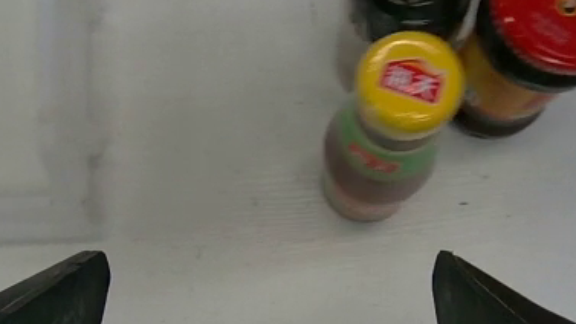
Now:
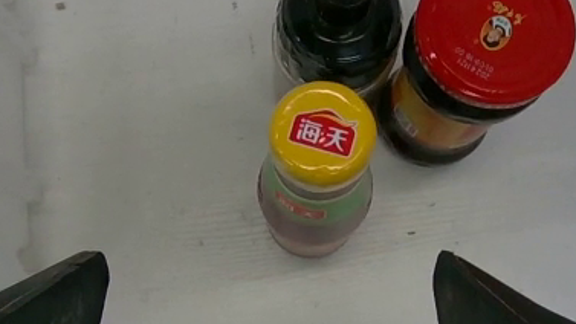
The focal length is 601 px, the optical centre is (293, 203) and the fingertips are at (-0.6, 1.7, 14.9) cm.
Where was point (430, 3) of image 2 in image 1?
out of view
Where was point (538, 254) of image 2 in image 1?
out of view
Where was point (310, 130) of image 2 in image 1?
[400, 77]
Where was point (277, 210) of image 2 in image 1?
[347, 164]
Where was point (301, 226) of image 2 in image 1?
[370, 182]
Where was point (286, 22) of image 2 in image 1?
out of view
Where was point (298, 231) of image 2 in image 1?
[364, 188]
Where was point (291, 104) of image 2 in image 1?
[379, 54]
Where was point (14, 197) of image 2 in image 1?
[79, 149]
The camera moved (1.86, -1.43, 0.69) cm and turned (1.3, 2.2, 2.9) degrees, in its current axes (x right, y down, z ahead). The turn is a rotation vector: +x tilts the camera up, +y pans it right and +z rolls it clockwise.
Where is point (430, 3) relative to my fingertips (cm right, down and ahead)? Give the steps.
In image 1: out of view, so can't triangulate
Depth ≈ 24.4 cm
Right of the camera = (x − centre x) × depth ÷ focal length = (430 − 293) × 24.4 ÷ 601 = 5.6 cm
Down from the camera = (y − centre y) × depth ÷ focal length = (3 − 203) × 24.4 ÷ 601 = -8.1 cm
Offset = (right, down, depth) − fingertips = (5.6, -8.1, 24.4) − (-0.6, 1.7, 14.9) = (6.2, -9.8, 9.5) cm
Would the fingertips close on that exact spot? no
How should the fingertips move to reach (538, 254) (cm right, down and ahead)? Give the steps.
In image 1: out of view, so can't triangulate
Depth ≈ 36.2 cm
Right of the camera = (x − centre x) × depth ÷ focal length = (538 − 293) × 36.2 ÷ 601 = 14.8 cm
Down from the camera = (y − centre y) × depth ÷ focal length = (254 − 203) × 36.2 ÷ 601 = 3.1 cm
Offset = (right, down, depth) − fingertips = (14.8, 3.1, 36.2) − (-0.6, 1.7, 14.9) = (15.4, 1.4, 21.3) cm
Would the fingertips close on that exact spot? no
